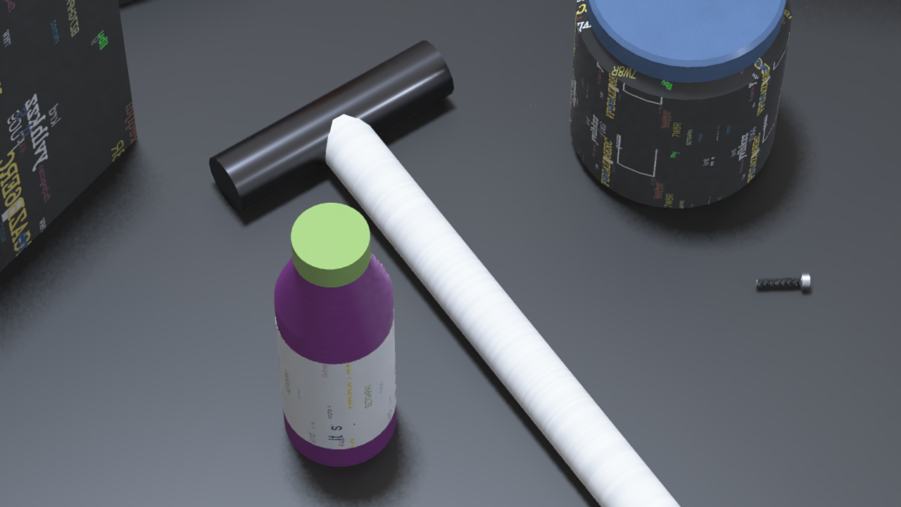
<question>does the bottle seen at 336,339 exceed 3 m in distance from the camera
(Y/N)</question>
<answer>N.</answer>
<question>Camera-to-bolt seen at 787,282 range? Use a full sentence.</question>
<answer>The bolt seen at 787,282 has a depth from the camera of 1.38 m.</answer>
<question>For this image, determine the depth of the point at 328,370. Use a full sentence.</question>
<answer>From the lens, the point at 328,370 is about 1.27 m away.</answer>
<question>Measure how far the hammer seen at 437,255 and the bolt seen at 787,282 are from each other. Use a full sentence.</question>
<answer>The hammer seen at 437,255 and the bolt seen at 787,282 are 0.15 m apart.</answer>
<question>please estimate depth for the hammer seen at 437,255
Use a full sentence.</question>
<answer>The estimated depth of the hammer seen at 437,255 from the camera is 1.37 m.</answer>
